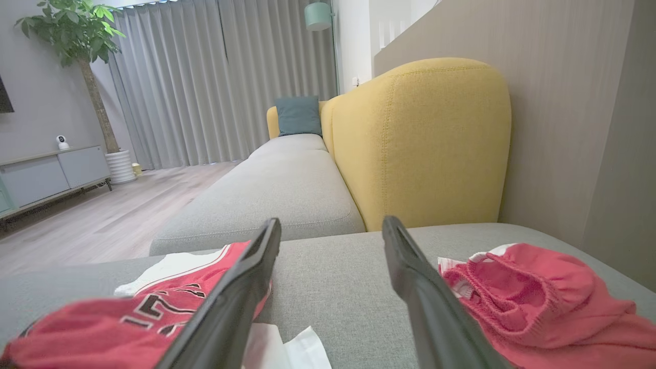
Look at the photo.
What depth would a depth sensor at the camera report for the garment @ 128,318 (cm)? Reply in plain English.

Approximately 23.7 centimetres.

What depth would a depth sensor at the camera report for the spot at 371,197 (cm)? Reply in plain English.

Approximately 62.4 centimetres.

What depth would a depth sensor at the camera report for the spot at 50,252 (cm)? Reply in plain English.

Approximately 137.3 centimetres.

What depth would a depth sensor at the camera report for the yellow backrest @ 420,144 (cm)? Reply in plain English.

Approximately 52.0 centimetres.

